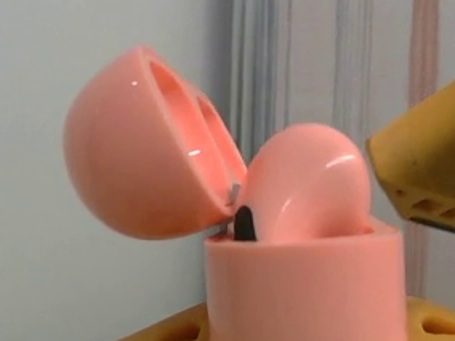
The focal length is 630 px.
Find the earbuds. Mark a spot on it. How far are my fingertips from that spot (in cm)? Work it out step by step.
Where the fingertips would meet: at (318, 337), depth ≈ 9.3 cm
Earbuds: at (314, 175), depth ≈ 6.9 cm
Ahead = object depth - fingertip depth = 6.9 - 9.3 = -2.4 cm
Right of the fingertips ≈ -0.1 cm
Down from the fingertips ≈ -2.7 cm
Straight-line distance = √(ahead² + right² + down²) = √((-2.4)² + (-0.1)² + (-2.7)²) = 3.6 cm
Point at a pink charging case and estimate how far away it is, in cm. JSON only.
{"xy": [308, 338], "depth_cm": 5.9}
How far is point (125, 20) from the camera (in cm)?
77.7
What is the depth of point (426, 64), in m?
0.783
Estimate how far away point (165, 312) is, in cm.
87.6
